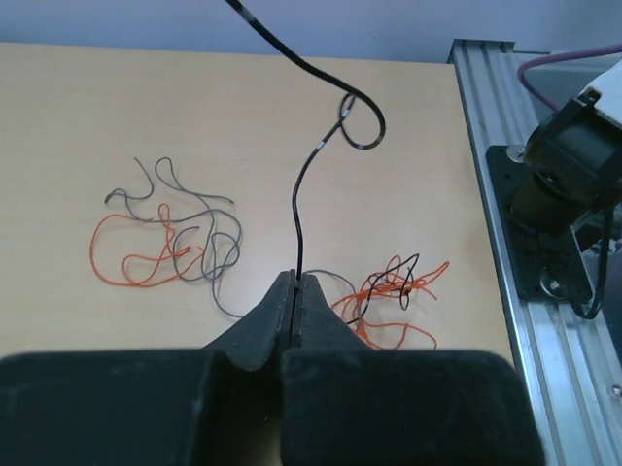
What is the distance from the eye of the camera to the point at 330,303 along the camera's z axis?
0.37 metres

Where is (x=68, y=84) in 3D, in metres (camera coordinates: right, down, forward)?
(-0.338, -0.212, 0.519)

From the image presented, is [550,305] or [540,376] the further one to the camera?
[550,305]

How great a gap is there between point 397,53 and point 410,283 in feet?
1.28

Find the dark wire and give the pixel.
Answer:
[294,199]

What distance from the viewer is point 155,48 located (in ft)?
1.94

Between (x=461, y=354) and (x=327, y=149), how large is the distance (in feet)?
1.48

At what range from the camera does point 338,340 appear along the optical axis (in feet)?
0.27

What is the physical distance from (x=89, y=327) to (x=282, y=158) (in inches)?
10.62

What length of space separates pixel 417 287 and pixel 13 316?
15.19 inches

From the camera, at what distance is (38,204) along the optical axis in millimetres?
417

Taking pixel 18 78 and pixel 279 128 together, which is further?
pixel 18 78

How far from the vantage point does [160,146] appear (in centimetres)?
46.5

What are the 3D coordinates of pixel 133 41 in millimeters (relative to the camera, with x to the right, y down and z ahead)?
(-278, -305, 582)

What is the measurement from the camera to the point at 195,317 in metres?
0.36

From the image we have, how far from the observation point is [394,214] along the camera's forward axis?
42.2 centimetres

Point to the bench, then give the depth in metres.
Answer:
[79, 116], 0.487 metres

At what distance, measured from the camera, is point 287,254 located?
39.3 centimetres
